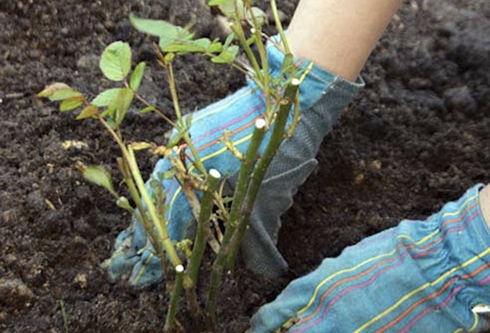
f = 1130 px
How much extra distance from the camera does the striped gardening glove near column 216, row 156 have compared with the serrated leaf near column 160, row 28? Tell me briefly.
Looks like 21.8 cm.
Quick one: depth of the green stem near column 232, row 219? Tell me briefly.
Looks like 74.1 cm.
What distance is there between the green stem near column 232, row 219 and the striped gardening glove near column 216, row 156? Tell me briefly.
About 14.9 cm.
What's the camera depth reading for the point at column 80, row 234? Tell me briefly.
89.7 cm or so.
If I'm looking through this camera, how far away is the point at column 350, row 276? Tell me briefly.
84.3 cm from the camera.
